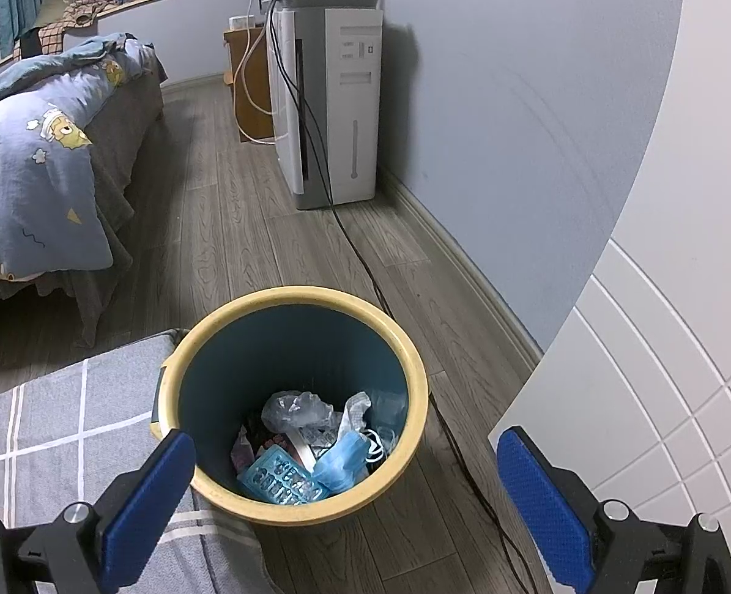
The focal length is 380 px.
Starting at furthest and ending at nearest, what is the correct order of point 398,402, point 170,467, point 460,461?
point 460,461, point 398,402, point 170,467

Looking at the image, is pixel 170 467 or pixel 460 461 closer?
pixel 170 467

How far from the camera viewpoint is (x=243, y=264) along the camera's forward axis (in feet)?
2.87

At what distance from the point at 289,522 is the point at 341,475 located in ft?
0.56

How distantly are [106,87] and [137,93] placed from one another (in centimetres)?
51.8

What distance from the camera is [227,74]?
4.739 ft

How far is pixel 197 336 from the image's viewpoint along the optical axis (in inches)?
14.76

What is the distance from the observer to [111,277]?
75.4 cm

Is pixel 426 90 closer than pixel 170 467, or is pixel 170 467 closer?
pixel 170 467

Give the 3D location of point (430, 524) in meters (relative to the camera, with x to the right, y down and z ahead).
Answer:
(0.101, 0.333, 0.478)

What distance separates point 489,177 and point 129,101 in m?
1.27

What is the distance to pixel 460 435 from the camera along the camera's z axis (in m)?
0.59

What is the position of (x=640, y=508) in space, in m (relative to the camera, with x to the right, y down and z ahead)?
(0.282, 0.201, 0.256)

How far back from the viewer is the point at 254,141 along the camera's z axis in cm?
146.5

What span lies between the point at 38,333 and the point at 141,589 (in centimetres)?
81.1

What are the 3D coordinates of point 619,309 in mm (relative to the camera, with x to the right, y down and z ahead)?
(236, 6, 292)

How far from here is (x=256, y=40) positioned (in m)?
1.16

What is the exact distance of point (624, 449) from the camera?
0.29 m

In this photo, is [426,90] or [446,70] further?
[426,90]

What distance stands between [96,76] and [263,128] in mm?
796

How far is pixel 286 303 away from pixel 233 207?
0.76 m

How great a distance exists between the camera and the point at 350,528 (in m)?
0.47

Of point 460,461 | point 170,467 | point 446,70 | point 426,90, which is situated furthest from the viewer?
point 426,90
